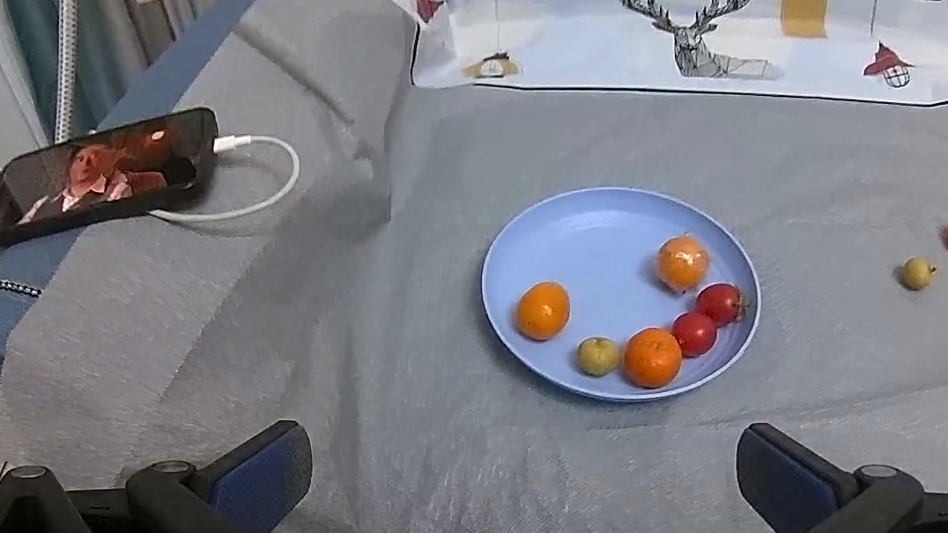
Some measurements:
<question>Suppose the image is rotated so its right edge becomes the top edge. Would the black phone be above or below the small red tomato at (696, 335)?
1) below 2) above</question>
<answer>1</answer>
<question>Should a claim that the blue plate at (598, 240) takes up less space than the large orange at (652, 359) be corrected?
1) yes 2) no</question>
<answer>1</answer>
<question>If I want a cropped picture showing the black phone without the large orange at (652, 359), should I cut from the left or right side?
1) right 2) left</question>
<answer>1</answer>
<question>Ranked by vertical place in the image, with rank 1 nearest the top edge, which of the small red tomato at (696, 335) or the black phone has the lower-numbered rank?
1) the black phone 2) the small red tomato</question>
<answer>1</answer>
